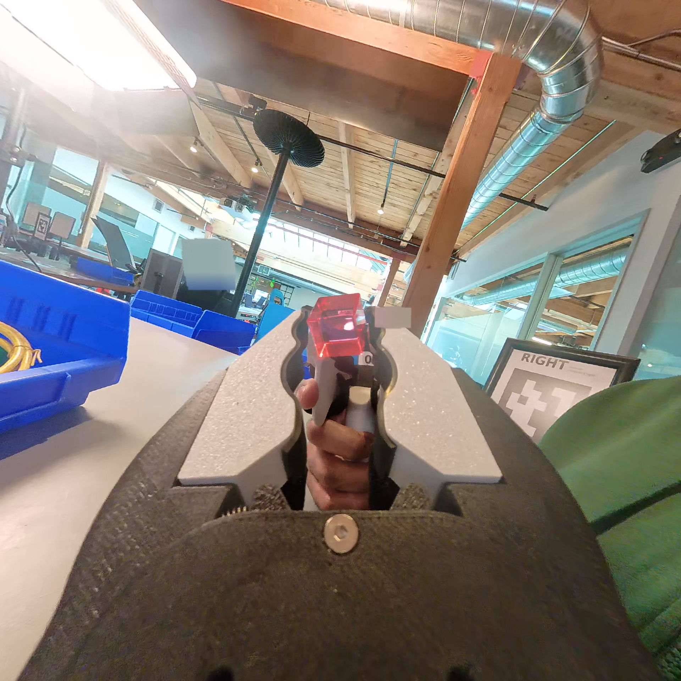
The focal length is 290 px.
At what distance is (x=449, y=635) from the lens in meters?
0.040

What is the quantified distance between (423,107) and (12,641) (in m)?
2.609

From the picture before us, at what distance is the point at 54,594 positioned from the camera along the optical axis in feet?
0.405

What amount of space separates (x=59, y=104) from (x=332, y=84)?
18.207ft

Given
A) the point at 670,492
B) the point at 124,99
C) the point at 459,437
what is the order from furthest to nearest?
the point at 124,99 > the point at 670,492 > the point at 459,437

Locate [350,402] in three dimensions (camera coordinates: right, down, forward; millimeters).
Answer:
(8, 51, 235)

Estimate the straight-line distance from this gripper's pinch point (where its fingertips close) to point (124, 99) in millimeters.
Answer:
811

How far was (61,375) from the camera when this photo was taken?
0.679 feet

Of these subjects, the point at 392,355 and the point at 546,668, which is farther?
the point at 392,355

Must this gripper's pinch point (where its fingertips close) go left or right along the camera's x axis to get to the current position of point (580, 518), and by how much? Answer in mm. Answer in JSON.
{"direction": "right", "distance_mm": 46}

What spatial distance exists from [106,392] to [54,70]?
679mm

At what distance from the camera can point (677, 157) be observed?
172.1 centimetres

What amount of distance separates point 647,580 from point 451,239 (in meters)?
1.852

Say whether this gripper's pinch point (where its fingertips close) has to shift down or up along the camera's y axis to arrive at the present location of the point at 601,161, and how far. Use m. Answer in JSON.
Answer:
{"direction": "up", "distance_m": 1.563}

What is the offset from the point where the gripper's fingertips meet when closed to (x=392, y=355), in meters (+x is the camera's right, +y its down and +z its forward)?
(0.018, 0.022, -0.053)

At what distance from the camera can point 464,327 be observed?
187.57 inches

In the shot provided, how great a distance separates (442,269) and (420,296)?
21.3 centimetres

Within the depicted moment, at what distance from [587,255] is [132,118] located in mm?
3547

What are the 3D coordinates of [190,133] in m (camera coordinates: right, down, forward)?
(-0.304, -0.421, 0.580)

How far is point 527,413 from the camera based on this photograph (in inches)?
23.92

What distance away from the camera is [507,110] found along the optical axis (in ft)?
8.760

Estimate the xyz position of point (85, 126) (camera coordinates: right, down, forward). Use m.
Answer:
(-4.273, -3.590, 4.784)

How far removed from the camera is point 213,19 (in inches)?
78.92

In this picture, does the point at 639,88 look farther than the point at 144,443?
Yes

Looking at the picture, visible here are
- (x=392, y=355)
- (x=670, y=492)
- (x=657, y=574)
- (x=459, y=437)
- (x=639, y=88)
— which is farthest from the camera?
(x=639, y=88)

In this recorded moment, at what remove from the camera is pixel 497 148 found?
307.8cm

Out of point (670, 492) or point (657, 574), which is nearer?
point (657, 574)
